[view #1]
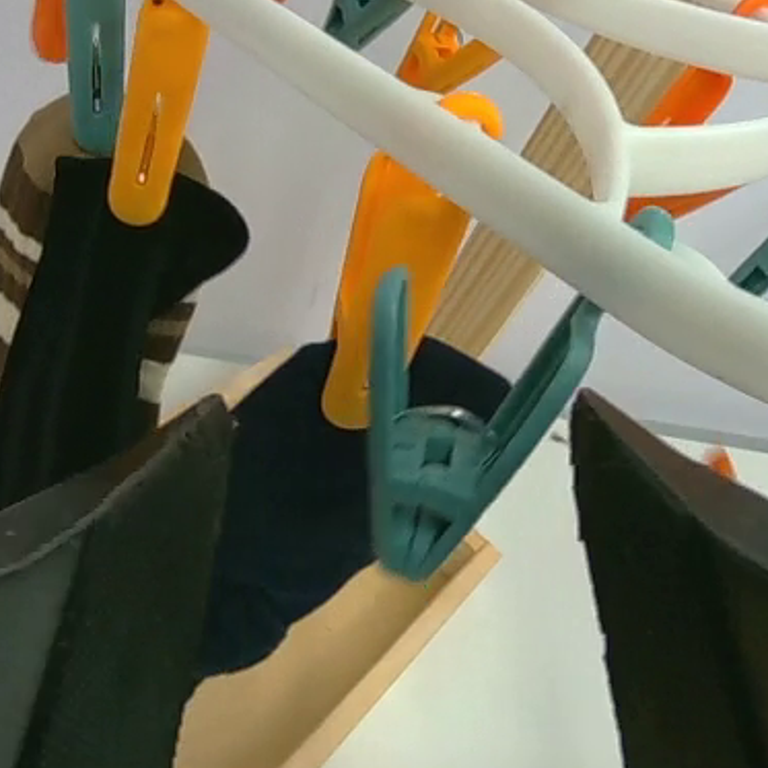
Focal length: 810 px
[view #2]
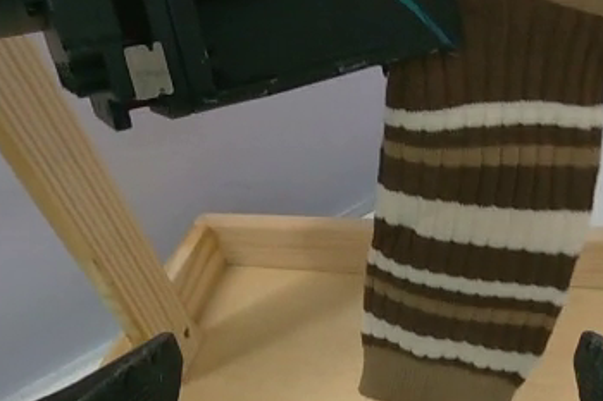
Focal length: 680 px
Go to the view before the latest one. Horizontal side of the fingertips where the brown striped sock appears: left
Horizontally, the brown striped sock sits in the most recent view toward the right.
